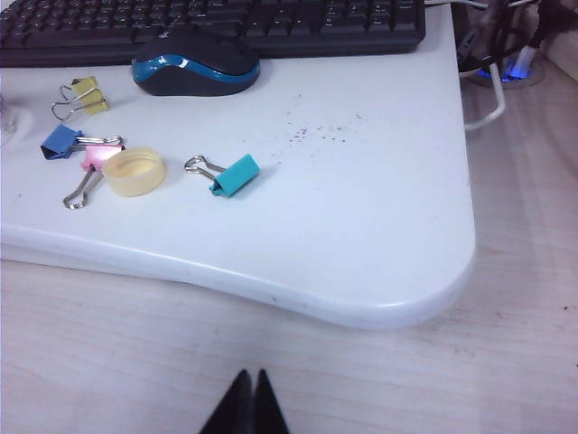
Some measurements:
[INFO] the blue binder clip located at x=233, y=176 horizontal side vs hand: Left
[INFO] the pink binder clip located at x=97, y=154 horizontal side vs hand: Left
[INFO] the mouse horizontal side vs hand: Left
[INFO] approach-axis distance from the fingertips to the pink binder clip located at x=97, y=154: 0.17 m
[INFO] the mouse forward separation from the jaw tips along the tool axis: 0.25 m
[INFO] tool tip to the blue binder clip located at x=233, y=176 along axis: 0.14 m
